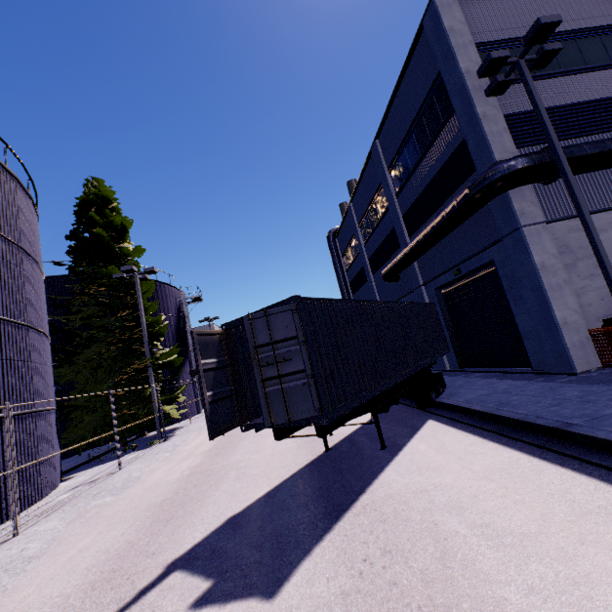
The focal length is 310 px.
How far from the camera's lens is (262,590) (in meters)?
3.78

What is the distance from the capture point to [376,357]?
26.7ft

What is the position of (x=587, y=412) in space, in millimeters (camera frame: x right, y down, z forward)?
(5568, 2107, 6211)

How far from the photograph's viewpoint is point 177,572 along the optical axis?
4576 millimetres

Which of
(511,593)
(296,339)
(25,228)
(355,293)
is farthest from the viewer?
(355,293)

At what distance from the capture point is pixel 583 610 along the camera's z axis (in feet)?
8.60

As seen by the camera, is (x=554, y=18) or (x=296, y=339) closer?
(x=296, y=339)

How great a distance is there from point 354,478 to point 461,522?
2548 mm

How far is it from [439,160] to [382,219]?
787cm

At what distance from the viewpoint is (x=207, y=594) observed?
3932 millimetres

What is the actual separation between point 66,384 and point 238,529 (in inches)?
833

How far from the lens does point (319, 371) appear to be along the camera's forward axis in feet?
19.8

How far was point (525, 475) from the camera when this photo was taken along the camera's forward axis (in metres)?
4.93

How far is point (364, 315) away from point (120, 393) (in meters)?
14.7

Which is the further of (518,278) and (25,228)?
(25,228)

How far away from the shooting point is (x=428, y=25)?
12997mm

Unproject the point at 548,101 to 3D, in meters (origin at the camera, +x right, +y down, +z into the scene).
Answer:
(9.33, -7.89, 12.06)

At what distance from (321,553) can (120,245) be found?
2321 cm

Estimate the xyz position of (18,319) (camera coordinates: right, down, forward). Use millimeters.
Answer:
(-10158, 484, 10980)

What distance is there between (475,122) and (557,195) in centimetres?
398

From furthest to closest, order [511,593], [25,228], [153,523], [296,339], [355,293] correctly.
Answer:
[355,293] > [25,228] > [153,523] > [296,339] > [511,593]

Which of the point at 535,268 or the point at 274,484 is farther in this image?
the point at 535,268

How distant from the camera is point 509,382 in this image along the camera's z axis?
10541mm
